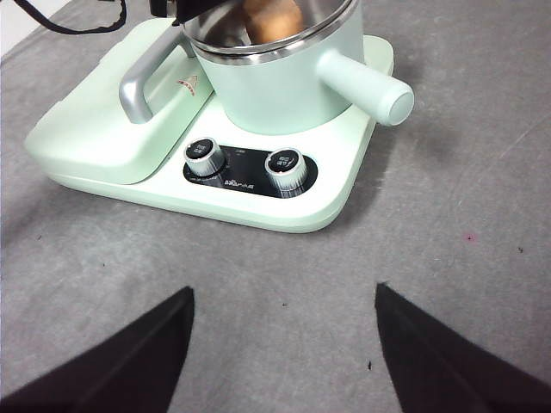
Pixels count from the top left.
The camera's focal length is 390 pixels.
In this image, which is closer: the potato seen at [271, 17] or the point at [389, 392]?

The point at [389, 392]

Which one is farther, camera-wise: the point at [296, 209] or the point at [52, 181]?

The point at [52, 181]

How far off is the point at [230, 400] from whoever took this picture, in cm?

Approx. 28.9 centimetres

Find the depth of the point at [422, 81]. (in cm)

Approx. 45.4 centimetres

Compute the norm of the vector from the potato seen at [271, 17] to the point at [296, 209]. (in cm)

Approx. 17.4 centimetres

